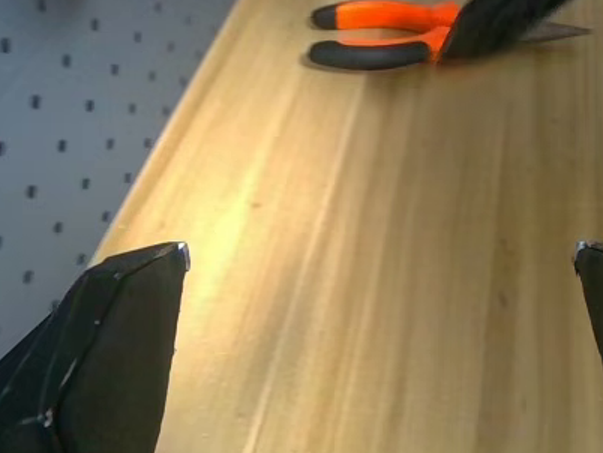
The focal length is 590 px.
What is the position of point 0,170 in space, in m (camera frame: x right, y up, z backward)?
(-0.105, 0.020, -0.210)

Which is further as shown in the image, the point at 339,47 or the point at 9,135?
the point at 339,47

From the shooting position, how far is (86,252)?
26.6cm

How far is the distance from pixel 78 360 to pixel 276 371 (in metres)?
0.179

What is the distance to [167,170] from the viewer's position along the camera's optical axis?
0.994 ft

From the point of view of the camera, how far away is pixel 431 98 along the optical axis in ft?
1.067

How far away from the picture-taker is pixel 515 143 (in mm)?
302

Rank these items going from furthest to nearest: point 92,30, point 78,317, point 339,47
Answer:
point 339,47
point 92,30
point 78,317

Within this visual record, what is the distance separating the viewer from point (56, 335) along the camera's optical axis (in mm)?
71

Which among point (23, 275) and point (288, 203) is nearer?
point (23, 275)

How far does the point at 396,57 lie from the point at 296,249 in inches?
5.30

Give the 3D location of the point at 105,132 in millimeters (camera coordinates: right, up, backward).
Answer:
(-87, 42, -267)

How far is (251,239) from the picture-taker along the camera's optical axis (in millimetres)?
278

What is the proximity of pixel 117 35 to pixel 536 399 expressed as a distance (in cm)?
23.1

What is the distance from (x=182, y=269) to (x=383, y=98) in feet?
0.800

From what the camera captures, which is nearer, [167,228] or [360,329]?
[360,329]

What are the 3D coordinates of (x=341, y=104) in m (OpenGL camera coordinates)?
(0.022, 0.068, -0.327)

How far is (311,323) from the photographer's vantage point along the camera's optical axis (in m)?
0.252

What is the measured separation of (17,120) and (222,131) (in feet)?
0.394

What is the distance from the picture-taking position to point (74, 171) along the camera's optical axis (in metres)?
0.250

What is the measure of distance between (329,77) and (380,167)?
75 millimetres

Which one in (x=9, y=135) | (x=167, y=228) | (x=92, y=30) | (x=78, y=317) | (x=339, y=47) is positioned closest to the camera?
(x=78, y=317)

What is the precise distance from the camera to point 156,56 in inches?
11.71
